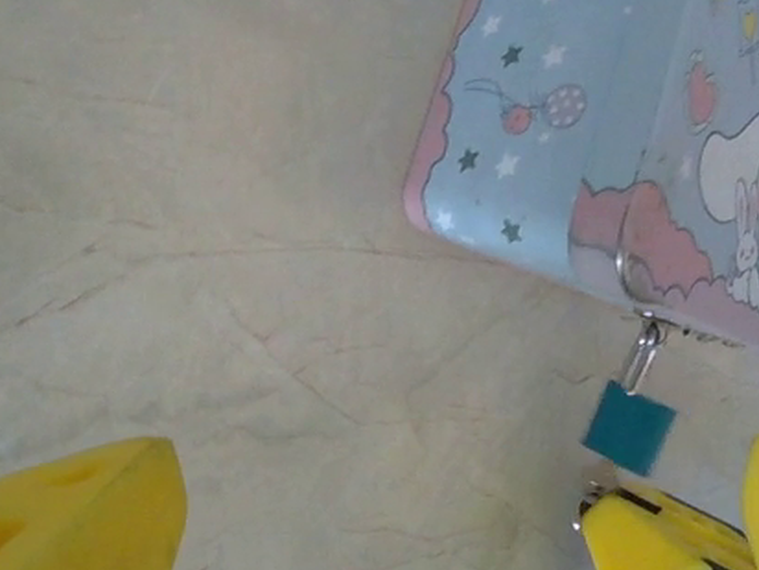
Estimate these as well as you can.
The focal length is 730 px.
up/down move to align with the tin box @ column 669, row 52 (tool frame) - 0.032m up
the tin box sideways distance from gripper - 0.046m right
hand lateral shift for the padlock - 0.056m right
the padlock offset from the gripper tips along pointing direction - 0.112m
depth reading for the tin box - 0.159m
